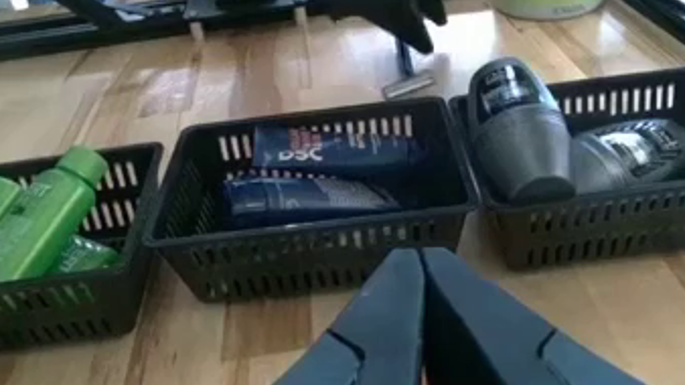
### How wide must the gripper open to fit around the deodorant seen at column 517, row 118?
4.4 cm

